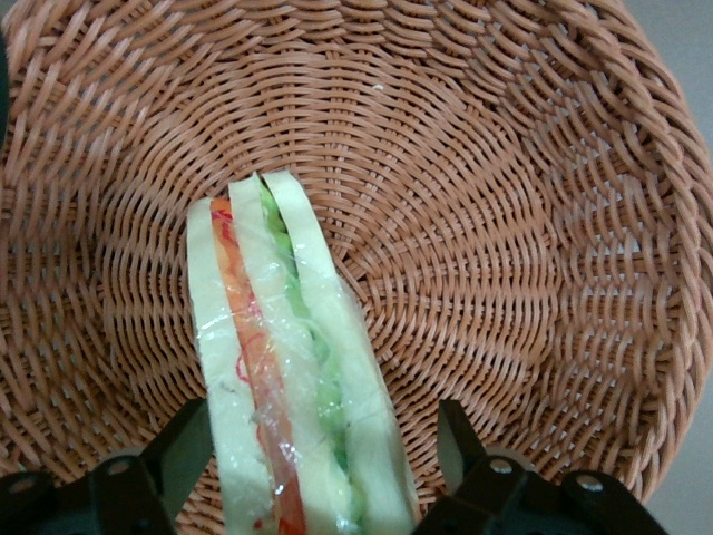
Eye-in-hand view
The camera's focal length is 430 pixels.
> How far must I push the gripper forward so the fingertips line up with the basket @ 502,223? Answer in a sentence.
To be level with the basket @ 502,223, the gripper must still advance 1.5 inches.
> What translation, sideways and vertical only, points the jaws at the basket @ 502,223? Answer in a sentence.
Getting the TCP in line with the basket @ 502,223 takes 3.0 inches to the right and 2.7 inches up.
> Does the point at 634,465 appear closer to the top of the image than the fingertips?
No.
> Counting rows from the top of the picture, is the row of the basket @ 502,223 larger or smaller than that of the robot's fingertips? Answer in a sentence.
The row number is smaller for the basket @ 502,223.
